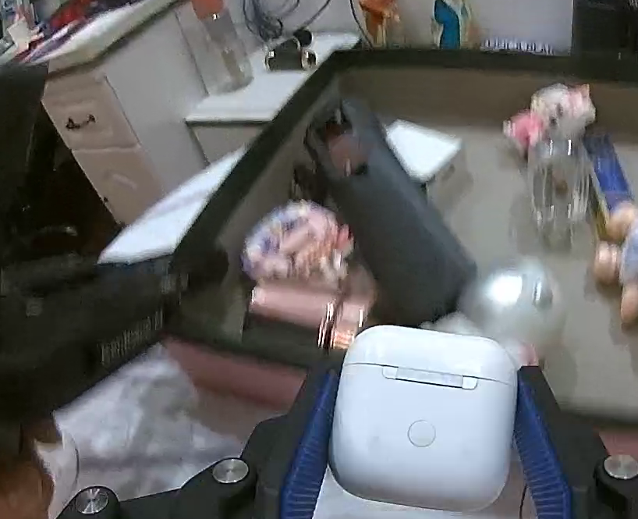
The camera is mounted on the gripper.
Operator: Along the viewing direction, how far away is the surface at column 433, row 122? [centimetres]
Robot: Approx. 32.5 centimetres
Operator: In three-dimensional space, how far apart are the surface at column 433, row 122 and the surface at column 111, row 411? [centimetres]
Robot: Approx. 28.0 centimetres
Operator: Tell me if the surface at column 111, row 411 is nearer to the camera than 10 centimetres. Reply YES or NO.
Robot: NO
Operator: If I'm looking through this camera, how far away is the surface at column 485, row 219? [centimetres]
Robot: Approx. 25.5 centimetres
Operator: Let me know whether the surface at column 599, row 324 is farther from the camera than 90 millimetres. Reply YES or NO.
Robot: YES
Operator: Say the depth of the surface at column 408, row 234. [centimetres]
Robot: Approx. 22.7 centimetres
